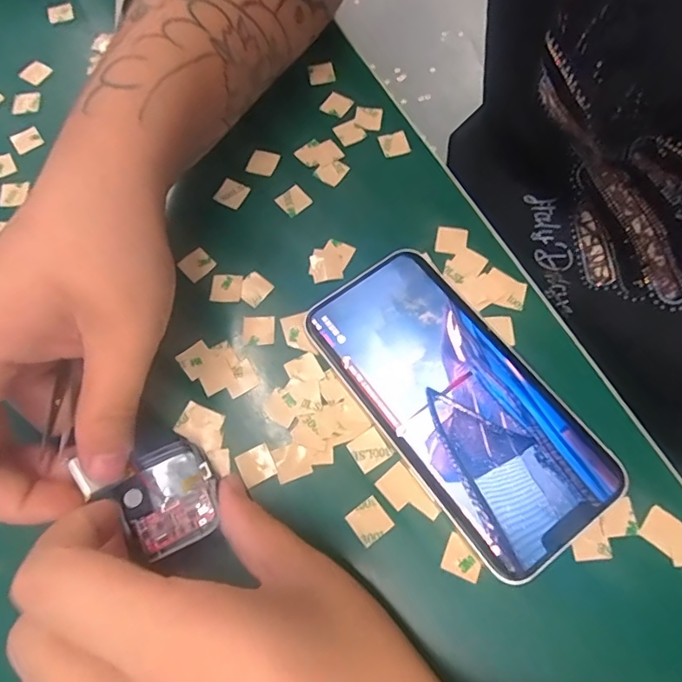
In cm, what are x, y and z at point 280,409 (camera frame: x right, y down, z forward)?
(-2.8, 3.1, 22.4)

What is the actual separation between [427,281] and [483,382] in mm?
57

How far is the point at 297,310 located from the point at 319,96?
142 mm

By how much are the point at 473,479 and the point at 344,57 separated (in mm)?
258

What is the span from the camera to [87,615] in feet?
0.407

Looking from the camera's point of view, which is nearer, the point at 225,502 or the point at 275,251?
the point at 225,502

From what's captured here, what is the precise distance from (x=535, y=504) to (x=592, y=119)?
0.159 metres

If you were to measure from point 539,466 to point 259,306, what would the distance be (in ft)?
0.481

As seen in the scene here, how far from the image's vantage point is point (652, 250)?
0.728ft

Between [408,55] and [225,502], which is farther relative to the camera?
[408,55]

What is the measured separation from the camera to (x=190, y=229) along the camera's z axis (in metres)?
0.262

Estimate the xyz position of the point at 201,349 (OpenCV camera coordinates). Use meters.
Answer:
(-0.067, 0.004, 0.236)

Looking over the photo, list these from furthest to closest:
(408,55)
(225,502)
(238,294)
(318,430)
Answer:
(408,55) → (238,294) → (318,430) → (225,502)

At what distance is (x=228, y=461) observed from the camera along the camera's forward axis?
215 mm

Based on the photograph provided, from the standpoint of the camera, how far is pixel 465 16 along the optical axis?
1.326 meters

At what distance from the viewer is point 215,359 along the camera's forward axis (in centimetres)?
23.3

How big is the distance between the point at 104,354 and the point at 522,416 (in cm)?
16.8

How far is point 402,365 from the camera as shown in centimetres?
22.4

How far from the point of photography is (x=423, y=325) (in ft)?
0.758

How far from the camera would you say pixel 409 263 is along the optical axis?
0.244m

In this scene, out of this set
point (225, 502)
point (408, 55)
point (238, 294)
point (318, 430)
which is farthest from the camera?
point (408, 55)

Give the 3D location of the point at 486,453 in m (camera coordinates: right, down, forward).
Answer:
(0.061, 0.047, 0.207)

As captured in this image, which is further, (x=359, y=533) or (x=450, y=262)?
(x=450, y=262)
